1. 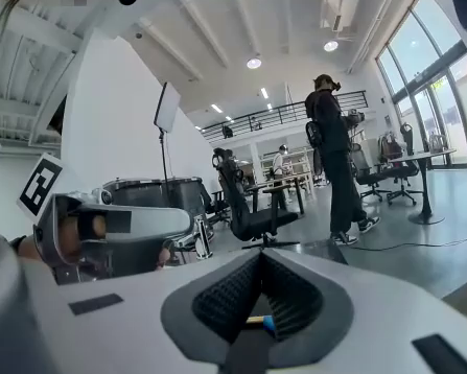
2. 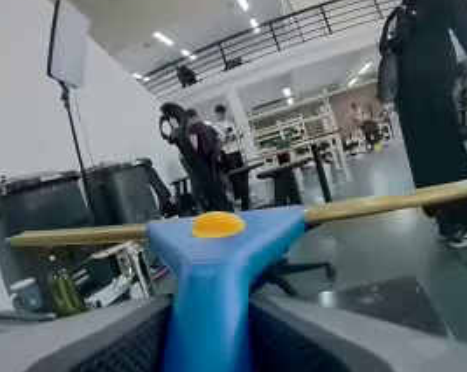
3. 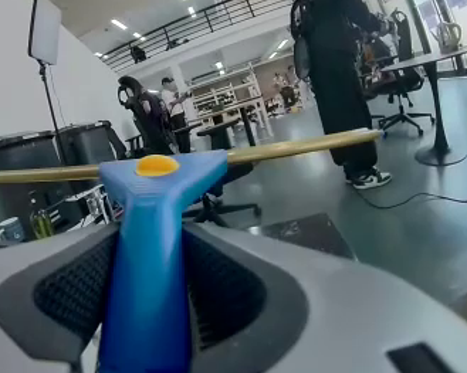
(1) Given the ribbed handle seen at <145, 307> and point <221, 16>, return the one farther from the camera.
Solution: Point <221, 16>
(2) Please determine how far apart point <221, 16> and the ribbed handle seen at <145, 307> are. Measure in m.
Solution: About 7.04 m
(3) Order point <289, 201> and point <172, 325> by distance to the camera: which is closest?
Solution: Point <172, 325>
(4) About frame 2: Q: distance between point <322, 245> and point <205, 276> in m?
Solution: About 2.03 m
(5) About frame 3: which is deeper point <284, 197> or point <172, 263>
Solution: Point <284, 197>
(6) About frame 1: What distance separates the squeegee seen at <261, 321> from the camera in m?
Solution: About 0.24 m
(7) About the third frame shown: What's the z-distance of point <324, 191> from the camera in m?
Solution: About 1.76 m
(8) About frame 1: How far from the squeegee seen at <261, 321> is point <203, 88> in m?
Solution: About 7.54 m
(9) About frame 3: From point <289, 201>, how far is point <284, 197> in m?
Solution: About 0.07 m
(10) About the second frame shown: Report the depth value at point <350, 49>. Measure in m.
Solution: About 5.36 m
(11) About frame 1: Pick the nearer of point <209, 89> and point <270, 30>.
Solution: Point <270, 30>
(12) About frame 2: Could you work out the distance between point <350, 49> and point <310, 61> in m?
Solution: About 0.96 m
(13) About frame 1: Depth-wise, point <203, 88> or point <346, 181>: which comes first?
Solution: Point <346, 181>
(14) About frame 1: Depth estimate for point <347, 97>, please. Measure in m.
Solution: About 4.73 m
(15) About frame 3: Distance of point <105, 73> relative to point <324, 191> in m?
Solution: About 3.80 m
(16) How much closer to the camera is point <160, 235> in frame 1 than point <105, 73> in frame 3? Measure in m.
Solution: 2.88 m
